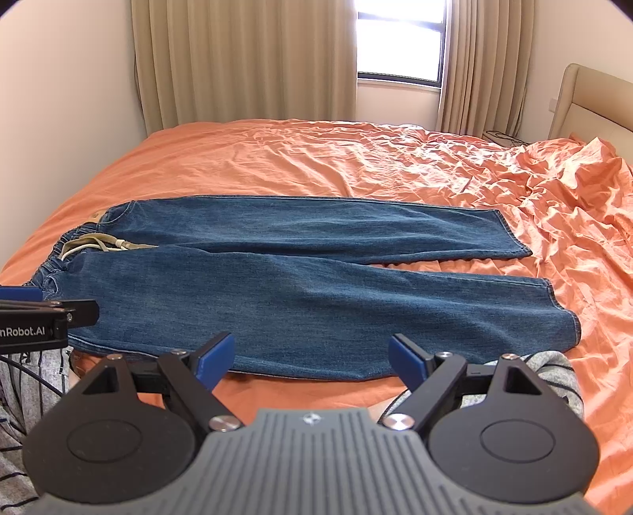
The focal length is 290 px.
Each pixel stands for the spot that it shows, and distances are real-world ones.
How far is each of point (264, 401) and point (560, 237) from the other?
2.215ft

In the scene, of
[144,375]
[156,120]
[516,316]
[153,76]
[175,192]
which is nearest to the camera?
[144,375]

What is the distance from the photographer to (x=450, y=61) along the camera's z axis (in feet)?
4.430

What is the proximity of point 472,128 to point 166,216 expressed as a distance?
74.43 inches

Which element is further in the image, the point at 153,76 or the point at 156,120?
the point at 156,120

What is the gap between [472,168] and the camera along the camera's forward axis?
79.9 centimetres

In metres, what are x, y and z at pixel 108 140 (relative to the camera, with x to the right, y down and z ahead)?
(-1.199, -0.730, 1.298)

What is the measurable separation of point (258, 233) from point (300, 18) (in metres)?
1.512

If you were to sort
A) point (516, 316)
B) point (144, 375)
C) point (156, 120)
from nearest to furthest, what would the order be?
1. point (144, 375)
2. point (516, 316)
3. point (156, 120)

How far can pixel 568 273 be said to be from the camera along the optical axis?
42.4 cm

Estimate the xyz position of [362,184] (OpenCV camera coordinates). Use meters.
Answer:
(0.115, -0.194, 0.677)

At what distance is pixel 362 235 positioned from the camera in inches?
20.37

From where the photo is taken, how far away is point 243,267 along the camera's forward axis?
41.1 cm

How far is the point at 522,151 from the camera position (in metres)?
1.006

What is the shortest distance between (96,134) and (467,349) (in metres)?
1.840

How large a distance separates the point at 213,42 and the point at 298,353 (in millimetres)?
1831

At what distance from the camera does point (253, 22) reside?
4.116 ft

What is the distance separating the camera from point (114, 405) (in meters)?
0.054

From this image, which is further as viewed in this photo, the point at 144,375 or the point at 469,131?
the point at 469,131

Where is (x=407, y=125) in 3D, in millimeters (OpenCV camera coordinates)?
(394, -598, 1114)

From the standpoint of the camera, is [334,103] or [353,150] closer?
[353,150]

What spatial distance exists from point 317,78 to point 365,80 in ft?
1.081

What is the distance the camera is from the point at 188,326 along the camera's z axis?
0.367 m
